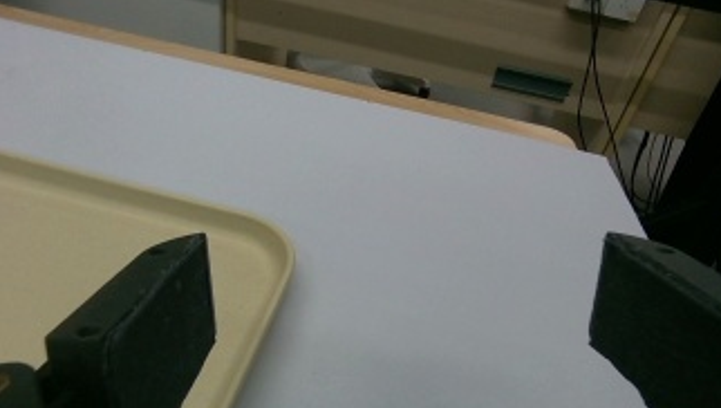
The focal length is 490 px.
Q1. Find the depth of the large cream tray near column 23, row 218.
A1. 22.0 centimeters

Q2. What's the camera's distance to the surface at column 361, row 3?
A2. 135.4 centimeters

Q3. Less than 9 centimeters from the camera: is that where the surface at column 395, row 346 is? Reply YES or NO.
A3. NO

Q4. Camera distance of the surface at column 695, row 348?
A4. 7.3 centimeters

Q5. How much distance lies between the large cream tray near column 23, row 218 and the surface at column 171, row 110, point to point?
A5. 14.2 centimeters

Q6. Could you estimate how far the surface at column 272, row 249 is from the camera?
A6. 22.3 centimeters

